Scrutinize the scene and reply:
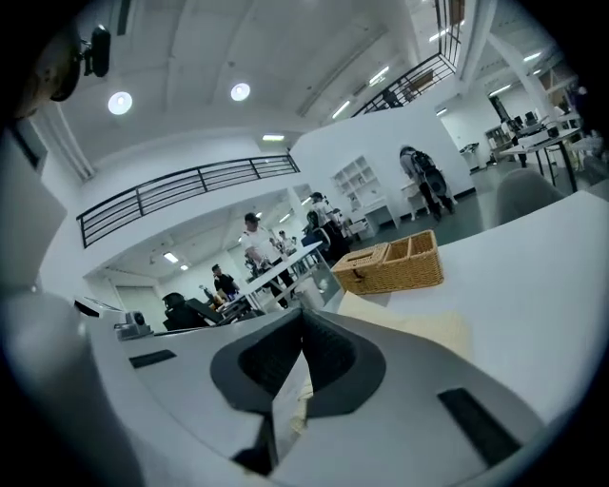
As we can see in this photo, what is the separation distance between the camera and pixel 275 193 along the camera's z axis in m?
4.102

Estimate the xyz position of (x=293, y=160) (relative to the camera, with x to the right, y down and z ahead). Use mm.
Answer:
(-386, -2779, 4628)

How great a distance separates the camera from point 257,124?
4.175 metres

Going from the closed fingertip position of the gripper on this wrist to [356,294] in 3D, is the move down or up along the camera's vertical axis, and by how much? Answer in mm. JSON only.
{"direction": "down", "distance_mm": 123}

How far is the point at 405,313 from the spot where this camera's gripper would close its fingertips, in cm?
28.9

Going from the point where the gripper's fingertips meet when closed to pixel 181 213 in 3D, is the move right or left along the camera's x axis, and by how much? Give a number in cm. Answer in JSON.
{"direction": "left", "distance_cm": 250.7}

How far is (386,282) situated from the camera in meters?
0.348

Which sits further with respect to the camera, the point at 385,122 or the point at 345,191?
the point at 345,191

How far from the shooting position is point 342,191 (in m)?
3.832

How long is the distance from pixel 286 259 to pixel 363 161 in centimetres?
301.7

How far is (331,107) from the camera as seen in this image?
565.5 centimetres

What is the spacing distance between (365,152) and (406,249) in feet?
11.863

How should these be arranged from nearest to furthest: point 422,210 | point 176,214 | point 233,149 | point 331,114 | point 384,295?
point 384,295 → point 176,214 → point 422,210 → point 233,149 → point 331,114

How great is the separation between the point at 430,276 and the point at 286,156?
543.1 centimetres

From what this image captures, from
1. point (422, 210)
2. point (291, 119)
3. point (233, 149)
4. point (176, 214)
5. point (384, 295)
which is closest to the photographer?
point (384, 295)

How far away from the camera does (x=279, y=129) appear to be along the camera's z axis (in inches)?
186.93

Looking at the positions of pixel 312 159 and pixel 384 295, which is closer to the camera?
pixel 384 295

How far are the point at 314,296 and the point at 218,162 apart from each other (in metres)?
3.925

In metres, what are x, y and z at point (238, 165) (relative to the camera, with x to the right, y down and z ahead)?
(-1.792, -2.002, 3.438)

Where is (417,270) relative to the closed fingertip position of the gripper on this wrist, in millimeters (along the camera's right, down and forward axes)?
(272, 19, 177)

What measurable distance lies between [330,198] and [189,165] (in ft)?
13.005

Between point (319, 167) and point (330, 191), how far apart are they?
816 millimetres

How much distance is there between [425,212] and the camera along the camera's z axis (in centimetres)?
261.6

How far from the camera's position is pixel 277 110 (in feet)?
15.918

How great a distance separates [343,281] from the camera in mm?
442

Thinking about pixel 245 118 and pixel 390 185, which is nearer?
pixel 390 185

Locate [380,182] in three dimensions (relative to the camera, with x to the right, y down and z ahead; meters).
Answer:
(1.811, -1.386, 3.081)
